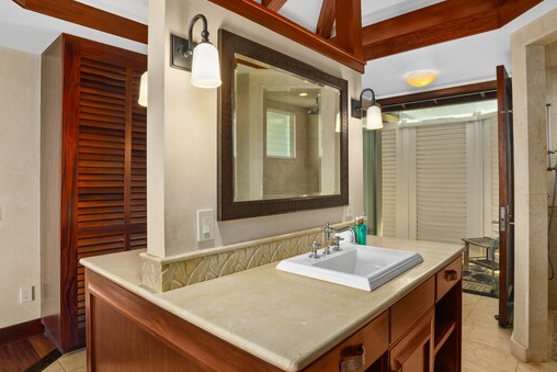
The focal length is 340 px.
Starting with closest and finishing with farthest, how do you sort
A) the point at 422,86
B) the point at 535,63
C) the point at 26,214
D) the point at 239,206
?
the point at 239,206 → the point at 535,63 → the point at 26,214 → the point at 422,86

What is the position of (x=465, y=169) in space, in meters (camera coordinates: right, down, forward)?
(2.47, -0.22, 4.39)

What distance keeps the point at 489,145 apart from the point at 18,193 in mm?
4935

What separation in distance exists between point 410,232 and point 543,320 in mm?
2604

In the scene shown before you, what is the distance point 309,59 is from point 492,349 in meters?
2.45

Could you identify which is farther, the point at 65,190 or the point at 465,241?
the point at 465,241

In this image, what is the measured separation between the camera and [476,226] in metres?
4.33

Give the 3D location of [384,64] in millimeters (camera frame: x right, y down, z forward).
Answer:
(926, -1064, 2911)

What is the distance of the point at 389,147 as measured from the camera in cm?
503

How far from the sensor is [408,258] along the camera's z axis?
151cm

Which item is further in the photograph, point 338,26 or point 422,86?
point 422,86

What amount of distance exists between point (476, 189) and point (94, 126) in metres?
4.33

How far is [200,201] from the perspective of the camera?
1.34 metres

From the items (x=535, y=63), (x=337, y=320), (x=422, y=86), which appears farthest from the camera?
(x=422, y=86)

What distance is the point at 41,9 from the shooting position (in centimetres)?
202

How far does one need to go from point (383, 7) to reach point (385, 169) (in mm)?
2825

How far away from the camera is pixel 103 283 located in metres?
1.50

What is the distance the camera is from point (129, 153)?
8.53 ft

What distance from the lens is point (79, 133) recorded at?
2356mm

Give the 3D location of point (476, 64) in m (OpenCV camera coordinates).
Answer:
(1.72, -1.06, 2.87)

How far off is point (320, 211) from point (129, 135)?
161 cm

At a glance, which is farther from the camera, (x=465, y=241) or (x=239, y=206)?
(x=465, y=241)

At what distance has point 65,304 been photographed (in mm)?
2368
